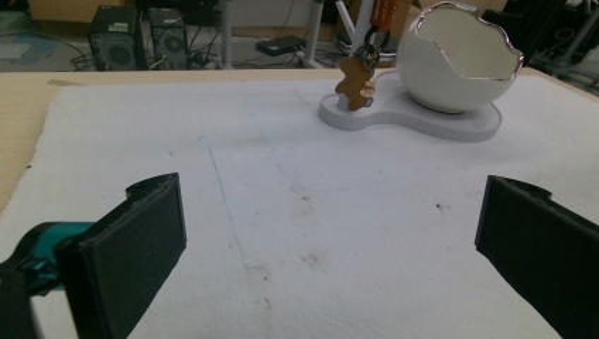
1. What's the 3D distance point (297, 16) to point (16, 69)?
1551 mm
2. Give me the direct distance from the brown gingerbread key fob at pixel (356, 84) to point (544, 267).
268 mm
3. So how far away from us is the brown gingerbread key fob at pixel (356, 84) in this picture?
312 mm
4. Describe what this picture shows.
Two black gripper fingers frame a worn white tabletop, with a white bowl and a brown hanging charm on a grey stand towards the back and electronics and cables behind the table.
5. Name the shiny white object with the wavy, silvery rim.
It is a bowl shaped like a cracked eggshell.
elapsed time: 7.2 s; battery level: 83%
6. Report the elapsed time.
The elapsed time is 7.2 s.
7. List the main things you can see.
Gripper fingers, white bowl, grey stand, brown keychain, table, computer speakers or boxes
